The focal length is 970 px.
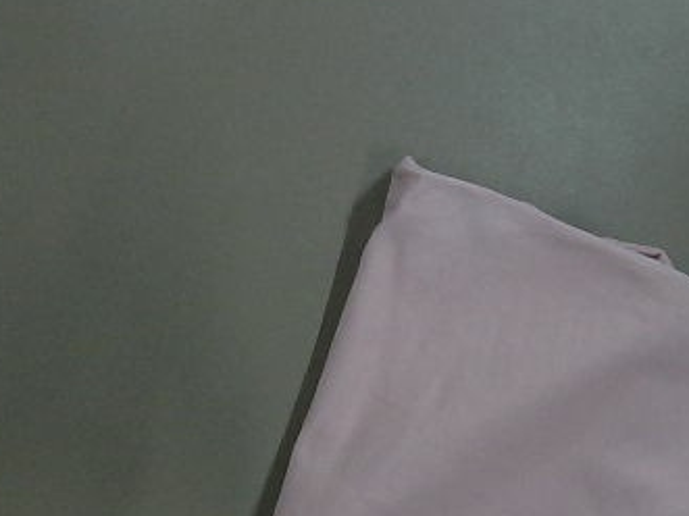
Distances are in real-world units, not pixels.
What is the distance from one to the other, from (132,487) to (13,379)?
39 mm

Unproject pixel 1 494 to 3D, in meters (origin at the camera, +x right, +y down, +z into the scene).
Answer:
(-0.080, 0.055, 0.229)

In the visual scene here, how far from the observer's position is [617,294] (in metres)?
0.298

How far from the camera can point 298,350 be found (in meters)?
0.263

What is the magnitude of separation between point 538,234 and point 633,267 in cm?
3.5

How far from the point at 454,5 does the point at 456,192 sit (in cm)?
6.6

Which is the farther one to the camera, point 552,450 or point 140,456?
point 552,450

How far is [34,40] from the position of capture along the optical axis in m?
0.267

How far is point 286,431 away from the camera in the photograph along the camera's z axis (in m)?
0.255

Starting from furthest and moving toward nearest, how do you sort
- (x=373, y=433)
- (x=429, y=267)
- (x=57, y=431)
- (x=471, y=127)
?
(x=471, y=127)
(x=429, y=267)
(x=373, y=433)
(x=57, y=431)

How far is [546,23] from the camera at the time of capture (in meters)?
0.325

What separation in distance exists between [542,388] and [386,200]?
7.2 cm

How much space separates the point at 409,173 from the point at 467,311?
4.5 cm

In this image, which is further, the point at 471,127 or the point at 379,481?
the point at 471,127

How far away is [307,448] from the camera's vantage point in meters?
0.254

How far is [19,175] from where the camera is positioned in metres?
0.254

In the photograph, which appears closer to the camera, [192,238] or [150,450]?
[150,450]

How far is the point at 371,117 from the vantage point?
29.2cm

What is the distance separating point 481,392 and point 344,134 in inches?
3.37

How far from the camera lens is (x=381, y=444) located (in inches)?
10.25

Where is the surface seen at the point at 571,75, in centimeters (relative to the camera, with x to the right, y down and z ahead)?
(7.6, -6.1, 32.1)

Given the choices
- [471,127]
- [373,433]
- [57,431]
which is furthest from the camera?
[471,127]

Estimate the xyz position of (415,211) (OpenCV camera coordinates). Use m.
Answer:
(0.021, -0.014, 0.287)
